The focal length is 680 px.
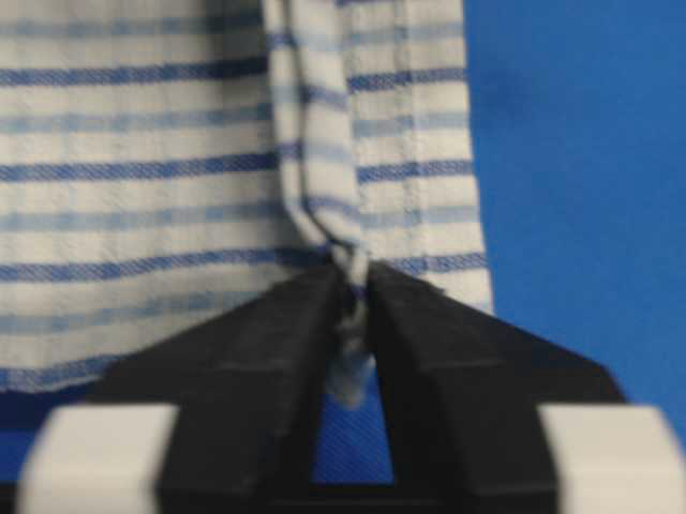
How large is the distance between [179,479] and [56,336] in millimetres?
122

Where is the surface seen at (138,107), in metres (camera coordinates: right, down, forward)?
(-0.053, -0.040, 0.188)

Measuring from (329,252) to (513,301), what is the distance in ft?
0.195

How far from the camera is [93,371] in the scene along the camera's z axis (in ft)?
0.581

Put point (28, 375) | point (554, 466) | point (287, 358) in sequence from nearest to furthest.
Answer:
point (554, 466), point (287, 358), point (28, 375)

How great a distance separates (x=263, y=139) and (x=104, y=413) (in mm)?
124

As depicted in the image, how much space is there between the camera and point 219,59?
0.622ft

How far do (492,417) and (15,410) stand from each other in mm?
146

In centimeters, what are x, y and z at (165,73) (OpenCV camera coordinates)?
(-4.6, -5.0, 19.0)

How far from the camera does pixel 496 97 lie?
204 mm

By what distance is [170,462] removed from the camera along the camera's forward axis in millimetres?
64

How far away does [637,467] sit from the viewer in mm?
62

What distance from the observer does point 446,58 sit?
0.630 feet

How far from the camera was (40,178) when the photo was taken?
0.591 ft

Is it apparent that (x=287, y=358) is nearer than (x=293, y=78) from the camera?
Yes

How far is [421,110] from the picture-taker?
0.191 metres

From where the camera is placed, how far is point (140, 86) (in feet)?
0.621

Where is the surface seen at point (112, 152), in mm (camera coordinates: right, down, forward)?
(-59, -27, 184)

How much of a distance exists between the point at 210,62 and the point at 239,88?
11 mm

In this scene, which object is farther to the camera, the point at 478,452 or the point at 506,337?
the point at 506,337

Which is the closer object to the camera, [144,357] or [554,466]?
[554,466]

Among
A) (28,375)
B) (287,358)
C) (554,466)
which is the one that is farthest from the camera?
(28,375)

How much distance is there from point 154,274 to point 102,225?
0.020 metres
